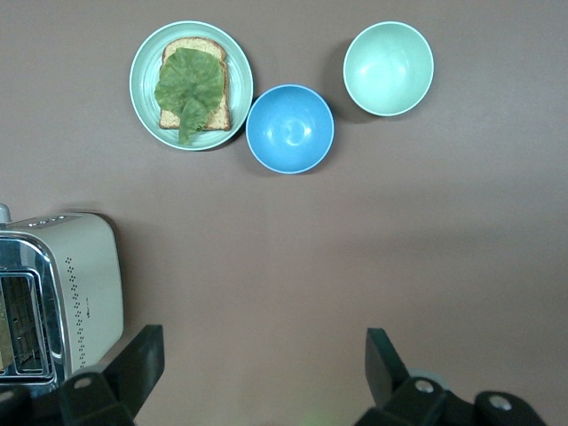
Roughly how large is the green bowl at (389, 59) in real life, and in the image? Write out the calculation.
Actual size: about 13.5 cm
Opposite edges: (388, 21), (388, 115)
Size in the image = 115 - 21 = 94 px
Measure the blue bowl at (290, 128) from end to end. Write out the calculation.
Actual size: about 13.5 cm
Opposite edges: (290, 84), (290, 173)
Size in the image = 173 - 84 = 89 px
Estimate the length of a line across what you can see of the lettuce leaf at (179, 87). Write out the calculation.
Actual size: about 10.1 cm
Opposite edges: (160, 73), (212, 110)
Size in the image = sqrt((212 - 160)^2 + (110 - 73)^2) = 64 px
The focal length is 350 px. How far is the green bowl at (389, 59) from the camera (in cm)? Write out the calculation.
Depth = focal length * actual size / size in the image = 350 * 13.5 / 94 = 50.3 cm
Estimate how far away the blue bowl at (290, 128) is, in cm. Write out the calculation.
Depth = focal length * actual size / size in the image = 350 * 13.5 / 89 = 53.1 cm
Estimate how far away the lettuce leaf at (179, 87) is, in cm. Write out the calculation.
Depth = focal length * actual size / size in the image = 350 * 10.1 / 64 = 55.2 cm
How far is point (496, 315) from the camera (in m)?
0.63
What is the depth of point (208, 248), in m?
0.61
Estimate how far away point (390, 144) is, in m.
0.58
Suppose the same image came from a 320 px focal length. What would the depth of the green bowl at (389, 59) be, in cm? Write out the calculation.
Depth = focal length * actual size / size in the image = 320 * 13.5 / 94 = 46.0 cm
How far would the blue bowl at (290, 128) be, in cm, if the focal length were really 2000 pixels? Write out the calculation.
Depth = focal length * actual size / size in the image = 2000 * 13.5 / 89 = 303.4 cm
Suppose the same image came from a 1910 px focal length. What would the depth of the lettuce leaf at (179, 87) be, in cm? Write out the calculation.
Depth = focal length * actual size / size in the image = 1910 * 10.1 / 64 = 301.4 cm
